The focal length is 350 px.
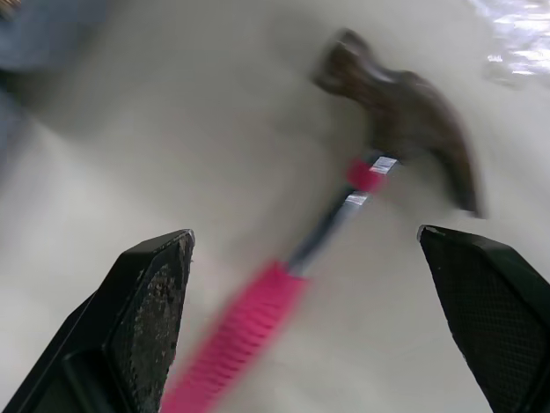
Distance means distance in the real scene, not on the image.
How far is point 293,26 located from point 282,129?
0.032m

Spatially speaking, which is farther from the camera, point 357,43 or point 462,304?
point 357,43

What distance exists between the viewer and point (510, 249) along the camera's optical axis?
0.074 metres

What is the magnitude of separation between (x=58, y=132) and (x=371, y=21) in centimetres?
11.2

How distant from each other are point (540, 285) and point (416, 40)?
0.265 feet

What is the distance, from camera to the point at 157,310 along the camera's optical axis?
7.2 centimetres

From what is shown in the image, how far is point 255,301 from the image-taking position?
0.411ft

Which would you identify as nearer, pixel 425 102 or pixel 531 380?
pixel 531 380

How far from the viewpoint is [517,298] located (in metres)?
0.062

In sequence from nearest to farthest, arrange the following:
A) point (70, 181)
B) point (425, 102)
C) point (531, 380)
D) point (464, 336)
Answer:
point (531, 380) → point (464, 336) → point (425, 102) → point (70, 181)

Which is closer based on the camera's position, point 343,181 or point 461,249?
point 461,249

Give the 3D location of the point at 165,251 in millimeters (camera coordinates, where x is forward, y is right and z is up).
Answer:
(78, -25, -10)

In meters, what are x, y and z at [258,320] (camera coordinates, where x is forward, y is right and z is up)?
(0.127, -0.006, -0.042)

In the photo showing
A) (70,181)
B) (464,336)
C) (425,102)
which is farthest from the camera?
(70,181)

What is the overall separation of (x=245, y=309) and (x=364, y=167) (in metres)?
0.066

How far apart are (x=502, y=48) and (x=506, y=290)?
83 millimetres

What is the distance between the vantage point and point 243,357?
13.2 cm

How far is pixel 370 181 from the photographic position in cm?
11.2

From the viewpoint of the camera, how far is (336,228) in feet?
0.397

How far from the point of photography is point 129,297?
6.2 cm

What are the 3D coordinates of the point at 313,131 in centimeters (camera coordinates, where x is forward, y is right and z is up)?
(11.7, 1.3, 2.5)

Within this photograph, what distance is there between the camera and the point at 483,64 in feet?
0.355

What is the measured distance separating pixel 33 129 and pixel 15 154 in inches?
0.47
